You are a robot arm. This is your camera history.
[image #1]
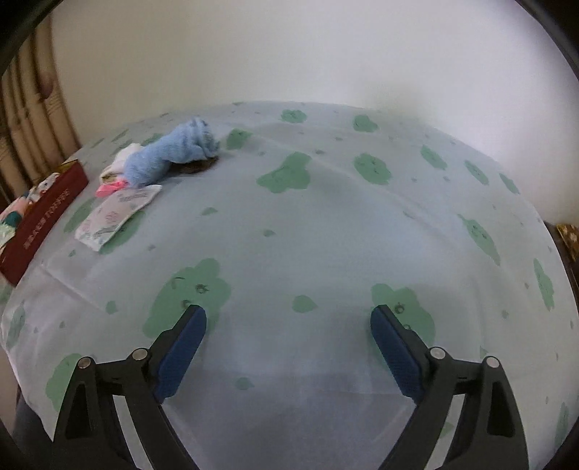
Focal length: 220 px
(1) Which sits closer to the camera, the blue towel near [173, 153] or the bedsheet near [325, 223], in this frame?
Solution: the bedsheet
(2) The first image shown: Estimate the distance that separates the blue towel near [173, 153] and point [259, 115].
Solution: around 8.8 inches
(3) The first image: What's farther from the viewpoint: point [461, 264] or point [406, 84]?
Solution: point [406, 84]
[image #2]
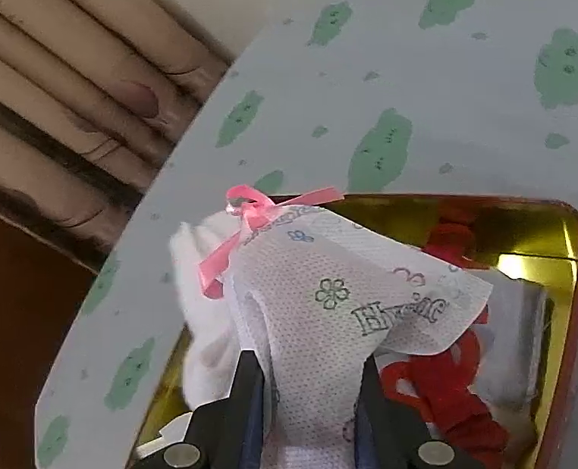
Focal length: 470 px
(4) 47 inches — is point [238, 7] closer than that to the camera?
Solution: yes
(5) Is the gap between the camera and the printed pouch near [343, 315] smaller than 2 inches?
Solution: no
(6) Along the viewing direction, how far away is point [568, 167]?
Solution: around 7.9 inches
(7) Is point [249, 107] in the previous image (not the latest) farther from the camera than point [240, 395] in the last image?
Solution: yes
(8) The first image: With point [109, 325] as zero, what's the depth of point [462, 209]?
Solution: around 2.9 inches
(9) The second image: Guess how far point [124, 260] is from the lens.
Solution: around 16.4 inches
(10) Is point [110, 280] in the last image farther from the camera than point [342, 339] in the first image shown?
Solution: yes
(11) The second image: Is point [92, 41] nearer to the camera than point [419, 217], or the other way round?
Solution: point [419, 217]
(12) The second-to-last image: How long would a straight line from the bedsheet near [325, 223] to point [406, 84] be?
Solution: around 14.7 inches
